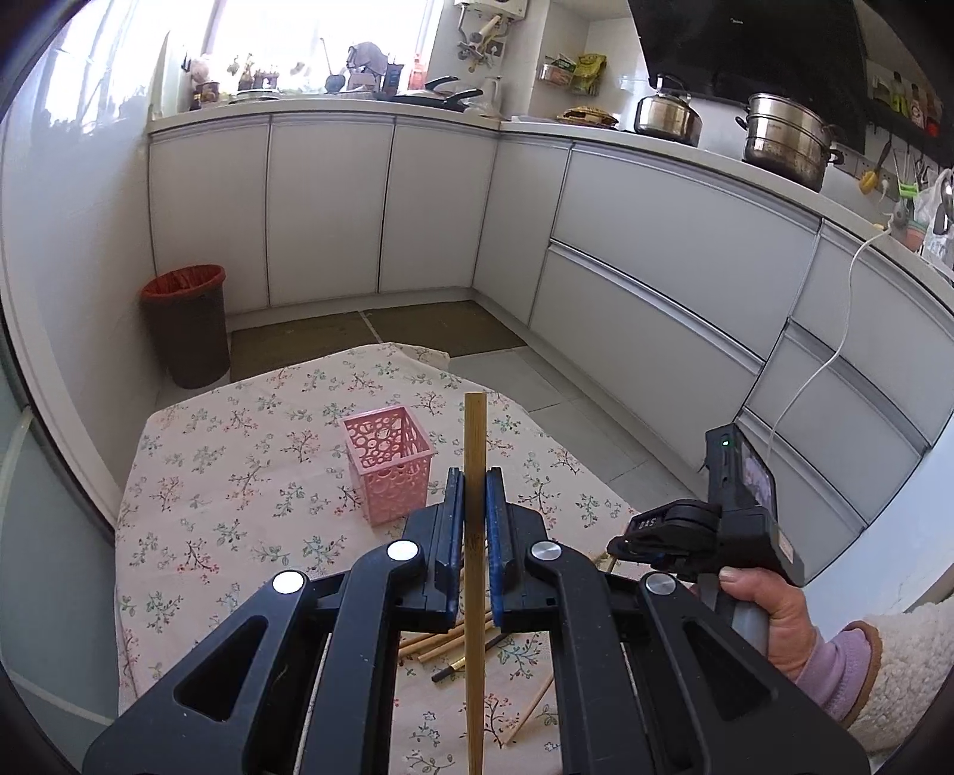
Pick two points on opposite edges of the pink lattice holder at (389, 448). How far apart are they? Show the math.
Actual size ≈ 7.8 cm
Edge pixels: (352, 473), (433, 454)
Size in pixels = √((433 - 352)² + (473 - 454)²) = 83 px
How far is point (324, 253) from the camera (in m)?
1.099
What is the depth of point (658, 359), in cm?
83.4
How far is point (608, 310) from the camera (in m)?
0.943
